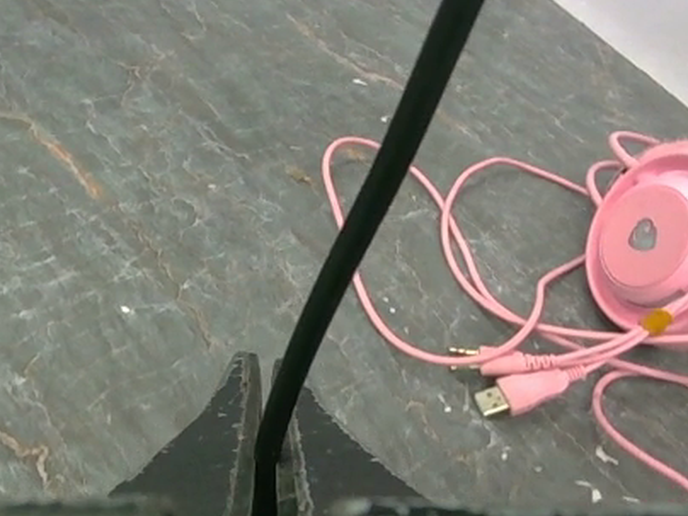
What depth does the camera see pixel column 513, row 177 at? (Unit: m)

0.505 m

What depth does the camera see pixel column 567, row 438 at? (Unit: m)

0.346 m

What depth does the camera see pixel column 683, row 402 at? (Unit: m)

0.387 m

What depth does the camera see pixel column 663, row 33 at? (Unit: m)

0.731 m

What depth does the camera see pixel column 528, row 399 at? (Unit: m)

0.337 m

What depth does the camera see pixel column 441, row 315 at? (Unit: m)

0.383 m

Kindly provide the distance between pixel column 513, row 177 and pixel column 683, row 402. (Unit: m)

0.183 m

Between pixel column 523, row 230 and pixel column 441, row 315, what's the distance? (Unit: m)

0.110 m

